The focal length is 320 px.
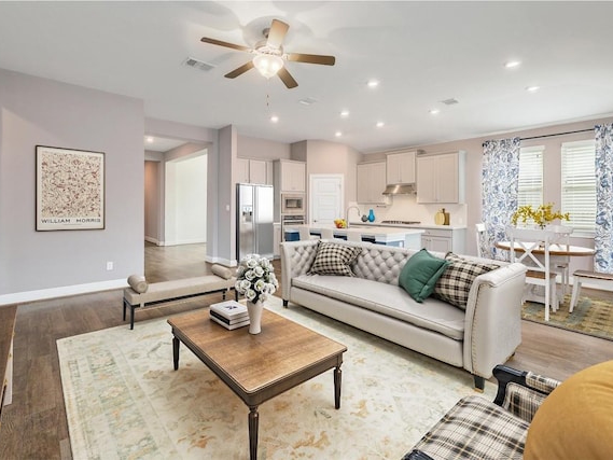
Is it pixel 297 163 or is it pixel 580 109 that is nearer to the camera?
pixel 580 109

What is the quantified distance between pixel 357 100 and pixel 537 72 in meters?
2.13

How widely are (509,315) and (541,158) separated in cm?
480

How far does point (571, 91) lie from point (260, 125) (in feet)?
15.6

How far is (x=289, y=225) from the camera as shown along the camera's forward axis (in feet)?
24.2

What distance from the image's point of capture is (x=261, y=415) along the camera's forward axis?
1.88 meters

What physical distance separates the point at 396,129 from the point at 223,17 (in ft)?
14.4

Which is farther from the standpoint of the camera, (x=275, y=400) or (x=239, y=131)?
(x=239, y=131)

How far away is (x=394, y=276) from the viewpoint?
3.26m

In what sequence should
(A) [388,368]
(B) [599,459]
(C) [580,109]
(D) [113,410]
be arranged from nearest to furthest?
1. (B) [599,459]
2. (D) [113,410]
3. (A) [388,368]
4. (C) [580,109]

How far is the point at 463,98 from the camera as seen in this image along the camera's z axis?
178 inches

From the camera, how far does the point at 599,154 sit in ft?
16.4

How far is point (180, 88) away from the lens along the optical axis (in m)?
4.23

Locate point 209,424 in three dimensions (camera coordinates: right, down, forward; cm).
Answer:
(-55, 111, 178)

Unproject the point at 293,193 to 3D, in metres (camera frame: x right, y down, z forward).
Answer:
(-0.31, -0.86, 7.39)

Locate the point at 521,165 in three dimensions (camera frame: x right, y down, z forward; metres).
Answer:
(4.03, -1.21, 6.03)

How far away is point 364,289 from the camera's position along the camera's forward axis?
10.0ft

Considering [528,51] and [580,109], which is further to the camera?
[580,109]

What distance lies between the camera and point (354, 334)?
3052 mm

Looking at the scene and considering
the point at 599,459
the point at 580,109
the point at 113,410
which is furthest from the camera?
the point at 580,109

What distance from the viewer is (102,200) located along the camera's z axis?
4.41 metres

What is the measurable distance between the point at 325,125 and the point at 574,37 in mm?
3807

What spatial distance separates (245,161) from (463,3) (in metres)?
5.13
